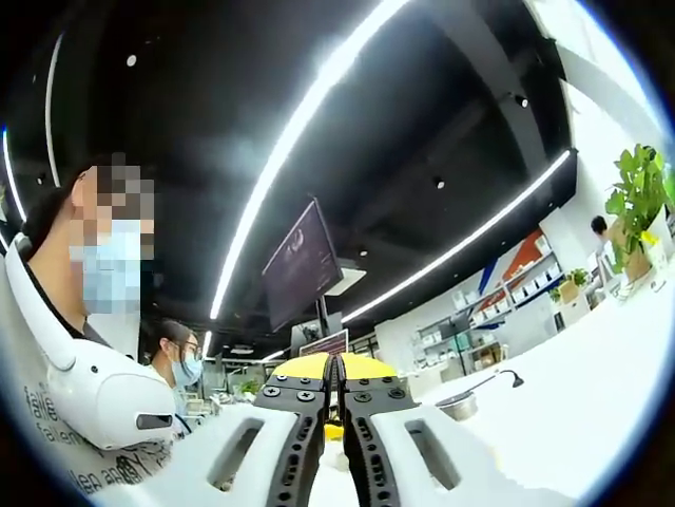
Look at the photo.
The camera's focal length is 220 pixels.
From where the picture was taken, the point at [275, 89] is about 1.45 m away.
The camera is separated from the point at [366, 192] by 2.50 m.
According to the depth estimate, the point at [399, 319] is 5.47 m from the camera.
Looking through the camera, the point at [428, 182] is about 2.47 m away.
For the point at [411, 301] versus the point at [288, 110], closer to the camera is the point at [288, 110].
